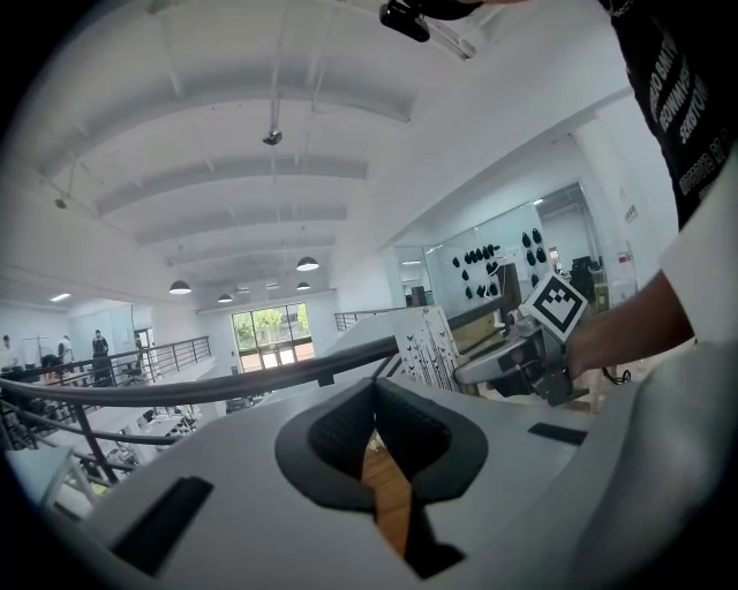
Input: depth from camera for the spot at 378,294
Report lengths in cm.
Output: 403.1 centimeters
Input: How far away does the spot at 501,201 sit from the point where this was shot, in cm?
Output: 238.8 centimeters
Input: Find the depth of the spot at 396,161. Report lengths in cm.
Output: 232.0 centimeters
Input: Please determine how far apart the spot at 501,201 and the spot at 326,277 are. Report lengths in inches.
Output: 229.4 inches
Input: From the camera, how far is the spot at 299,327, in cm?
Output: 617.2 centimeters
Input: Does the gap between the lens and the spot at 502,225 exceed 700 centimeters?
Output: nope
